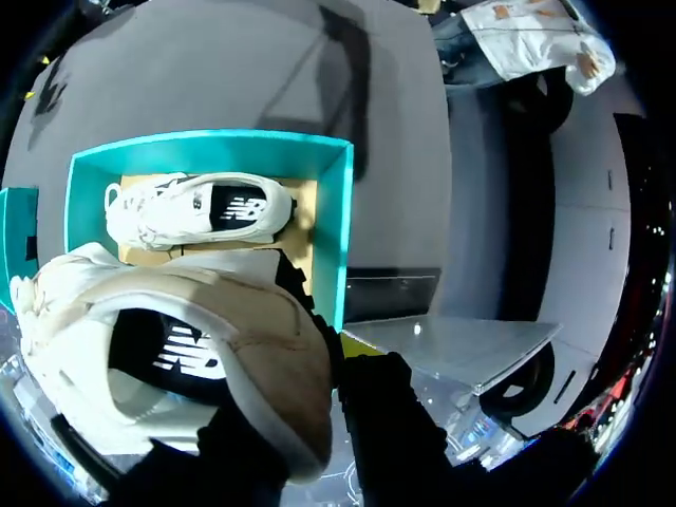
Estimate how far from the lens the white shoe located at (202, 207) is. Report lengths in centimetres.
Around 20.5 centimetres
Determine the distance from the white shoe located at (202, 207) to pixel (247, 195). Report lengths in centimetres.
Around 7.5 centimetres
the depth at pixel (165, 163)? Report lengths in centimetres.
Around 22.2 centimetres
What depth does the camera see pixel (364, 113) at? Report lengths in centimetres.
Around 34.5 centimetres
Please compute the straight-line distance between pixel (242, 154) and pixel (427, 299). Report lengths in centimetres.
Around 42.6 centimetres
